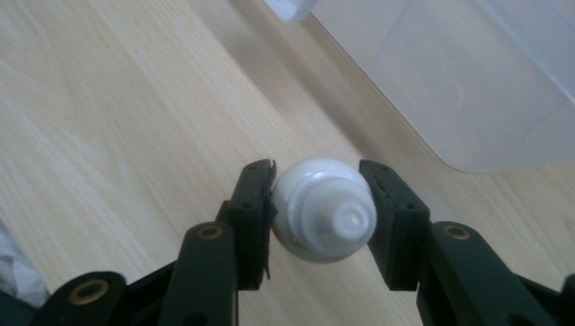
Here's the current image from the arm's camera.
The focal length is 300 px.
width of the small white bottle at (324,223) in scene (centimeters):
2.5
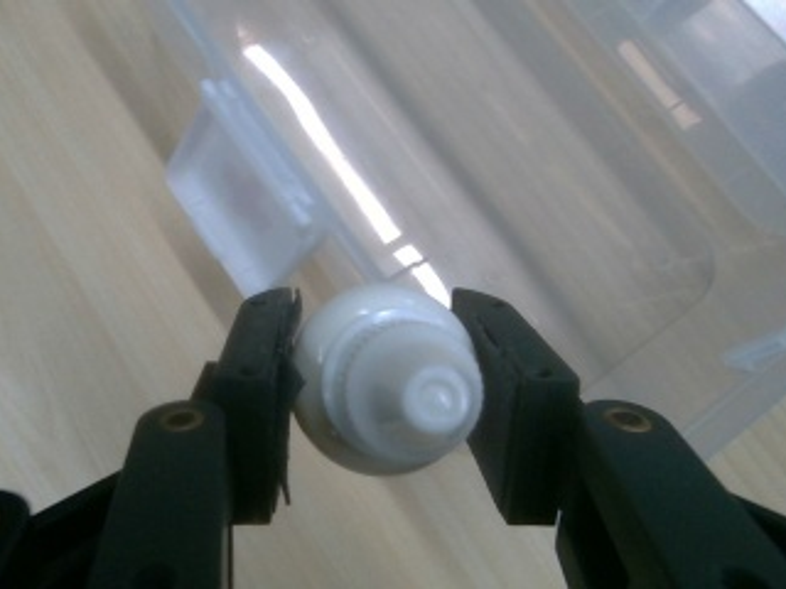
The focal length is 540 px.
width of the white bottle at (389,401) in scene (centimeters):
2.5
